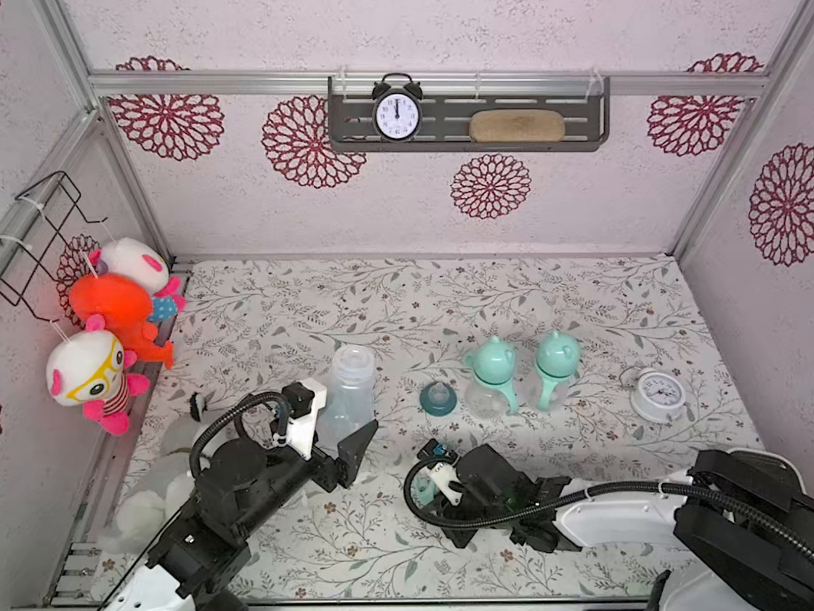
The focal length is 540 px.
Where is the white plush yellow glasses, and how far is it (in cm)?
(89, 370), 81.3 cm
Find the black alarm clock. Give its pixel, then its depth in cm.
(397, 98), 90.7 cm
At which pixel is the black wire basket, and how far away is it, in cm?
(13, 266), 73.8 cm
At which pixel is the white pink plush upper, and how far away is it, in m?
(133, 257), 0.953 m
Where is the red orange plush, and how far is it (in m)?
(110, 297), 0.903 m
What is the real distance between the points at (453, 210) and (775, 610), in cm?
89.3
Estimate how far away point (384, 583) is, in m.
0.809
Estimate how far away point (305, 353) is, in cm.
107.3
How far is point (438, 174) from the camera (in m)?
1.123
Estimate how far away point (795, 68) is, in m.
0.909
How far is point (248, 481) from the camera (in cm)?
55.0
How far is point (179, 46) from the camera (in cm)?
90.9
